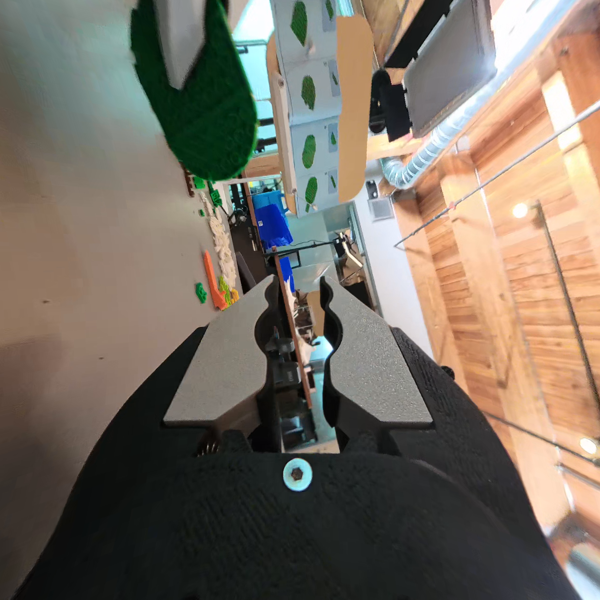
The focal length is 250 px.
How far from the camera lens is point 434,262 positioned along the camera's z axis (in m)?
4.174

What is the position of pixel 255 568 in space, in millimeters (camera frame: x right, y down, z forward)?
(-7, 42, 39)

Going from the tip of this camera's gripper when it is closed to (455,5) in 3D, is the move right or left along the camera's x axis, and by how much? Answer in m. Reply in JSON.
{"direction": "right", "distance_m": 0.367}

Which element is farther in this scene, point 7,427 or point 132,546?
point 7,427

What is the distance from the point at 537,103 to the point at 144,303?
3.543 m

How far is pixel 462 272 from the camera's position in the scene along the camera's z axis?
11.783 ft

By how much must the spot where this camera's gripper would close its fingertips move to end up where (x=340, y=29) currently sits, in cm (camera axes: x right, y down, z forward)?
(7.6, -48.7, 31.3)

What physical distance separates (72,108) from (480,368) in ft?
15.165

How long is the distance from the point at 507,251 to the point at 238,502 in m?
3.733

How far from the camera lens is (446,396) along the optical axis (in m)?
0.070

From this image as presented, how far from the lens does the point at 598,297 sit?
2152 mm

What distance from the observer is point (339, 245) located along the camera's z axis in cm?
187.9

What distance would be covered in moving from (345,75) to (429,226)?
419.6 cm

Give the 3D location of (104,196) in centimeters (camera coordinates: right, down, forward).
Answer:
(-10.0, -5.3, 12.9)

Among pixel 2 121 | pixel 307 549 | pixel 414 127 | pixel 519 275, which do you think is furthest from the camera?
pixel 519 275

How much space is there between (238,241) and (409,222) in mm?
4225

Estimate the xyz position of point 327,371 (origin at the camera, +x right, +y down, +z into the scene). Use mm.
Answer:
(8, 22, 76)

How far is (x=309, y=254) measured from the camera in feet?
13.730

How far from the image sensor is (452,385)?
72 millimetres

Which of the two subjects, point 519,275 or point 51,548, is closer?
point 51,548

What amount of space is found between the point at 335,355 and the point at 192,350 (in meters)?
0.048

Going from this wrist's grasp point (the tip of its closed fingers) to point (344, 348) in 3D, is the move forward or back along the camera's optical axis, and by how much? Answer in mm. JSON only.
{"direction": "back", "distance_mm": 68}

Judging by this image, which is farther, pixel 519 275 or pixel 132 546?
pixel 519 275

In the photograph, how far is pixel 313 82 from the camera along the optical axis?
0.483m

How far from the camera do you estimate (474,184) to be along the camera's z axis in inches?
118.61

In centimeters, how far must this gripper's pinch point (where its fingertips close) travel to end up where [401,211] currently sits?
469.1

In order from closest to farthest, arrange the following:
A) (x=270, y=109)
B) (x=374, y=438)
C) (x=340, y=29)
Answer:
(x=374, y=438) → (x=340, y=29) → (x=270, y=109)
